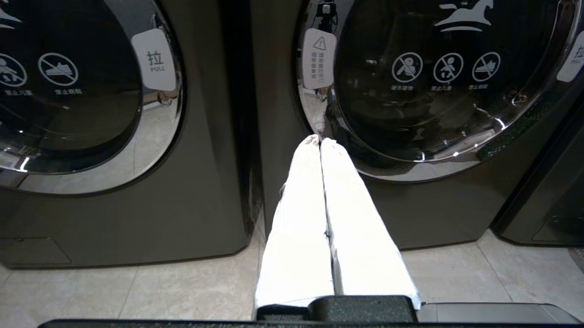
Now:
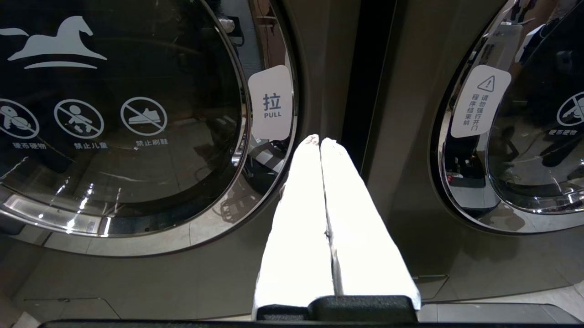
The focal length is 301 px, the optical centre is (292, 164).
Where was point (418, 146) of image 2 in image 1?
[284, 97]
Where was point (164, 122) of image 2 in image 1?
[75, 74]
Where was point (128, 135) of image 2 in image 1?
[48, 85]
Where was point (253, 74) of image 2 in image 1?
[135, 35]
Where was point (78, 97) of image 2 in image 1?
[3, 51]
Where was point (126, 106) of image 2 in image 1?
[42, 60]
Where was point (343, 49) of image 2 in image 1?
[206, 17]
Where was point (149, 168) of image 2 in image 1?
[71, 115]
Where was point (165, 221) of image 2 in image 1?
[91, 163]
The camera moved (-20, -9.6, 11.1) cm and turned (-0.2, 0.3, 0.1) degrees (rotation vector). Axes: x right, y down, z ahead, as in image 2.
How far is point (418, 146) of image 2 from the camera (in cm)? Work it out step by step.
Match in image 1: (284, 97)
Lens distortion: small
With the camera's turn undone = (284, 97) rotated by (0.2, -0.3, -0.1) degrees = (282, 96)
Disparity in x = 282 - 418 = -136 px
Pixels from centre = 282 - 292 = -10 px
Depth = (focal length * move right - pixels from centre * move ahead) / disparity = (301 * (-20) - (-10) * 11.1) / (-136) = (-6020 - (-111)) / (-136) = -5909 / (-136) = 43.4 cm
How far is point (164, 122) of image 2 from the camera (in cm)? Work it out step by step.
Match in image 1: (75, 74)
Lens distortion: small
With the camera's turn undone = (75, 74) rotated by (0.2, -0.3, -0.1) degrees = (72, 73)
Disparity in x = 72 - 164 = -92 px
Pixels from centre = 72 - 292 = -220 px
Depth = (focal length * move right - pixels from centre * move ahead) / disparity = (301 * (-20) - (-220) * 11.1) / (-92) = (-6020 - (-2442)) / (-92) = -3578 / (-92) = 38.9 cm
